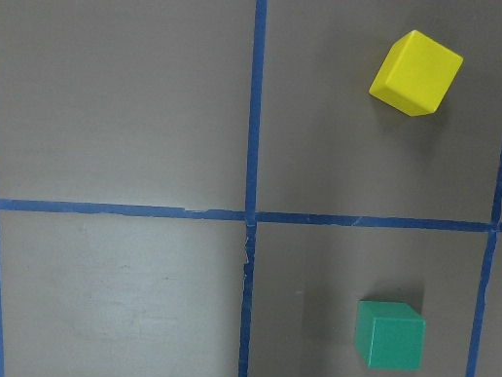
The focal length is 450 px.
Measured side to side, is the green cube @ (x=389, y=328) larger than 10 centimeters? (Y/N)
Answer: N
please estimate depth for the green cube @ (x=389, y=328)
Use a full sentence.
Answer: The green cube @ (x=389, y=328) has a depth from the camera of 40.8 centimeters.
